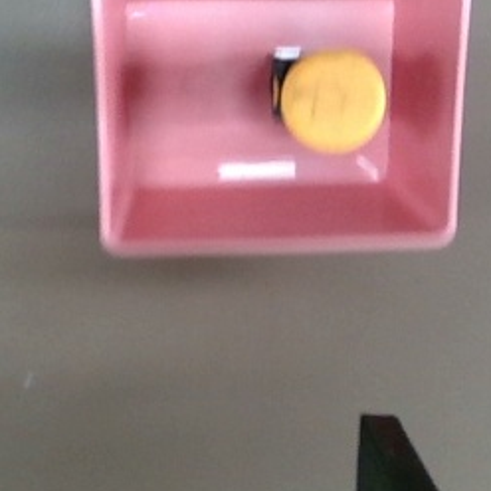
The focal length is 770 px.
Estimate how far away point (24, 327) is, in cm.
38.8
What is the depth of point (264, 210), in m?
0.35
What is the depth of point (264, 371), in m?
0.40
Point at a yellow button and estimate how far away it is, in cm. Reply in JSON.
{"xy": [329, 103], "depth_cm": 28.9}
